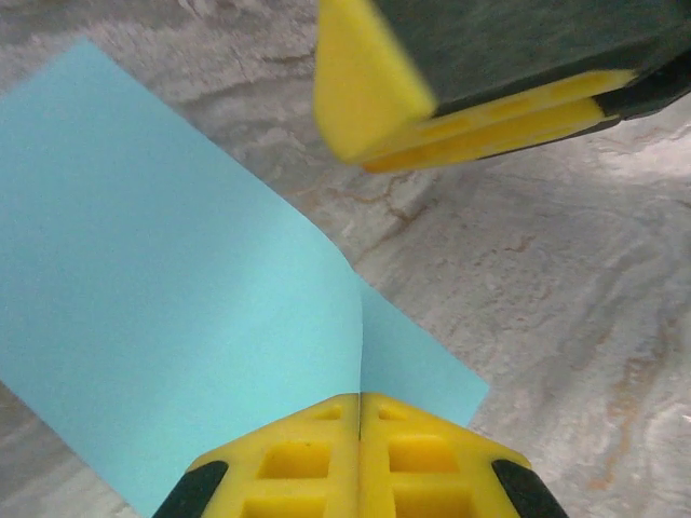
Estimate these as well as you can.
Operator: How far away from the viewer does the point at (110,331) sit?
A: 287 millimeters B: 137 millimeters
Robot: B
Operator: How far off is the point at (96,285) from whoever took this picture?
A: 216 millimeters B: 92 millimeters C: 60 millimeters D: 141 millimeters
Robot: D
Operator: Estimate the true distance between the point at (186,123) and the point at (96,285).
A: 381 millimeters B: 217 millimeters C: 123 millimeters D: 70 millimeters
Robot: D
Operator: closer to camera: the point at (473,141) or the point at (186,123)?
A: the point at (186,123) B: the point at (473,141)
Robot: B
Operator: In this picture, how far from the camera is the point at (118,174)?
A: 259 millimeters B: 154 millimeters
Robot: B
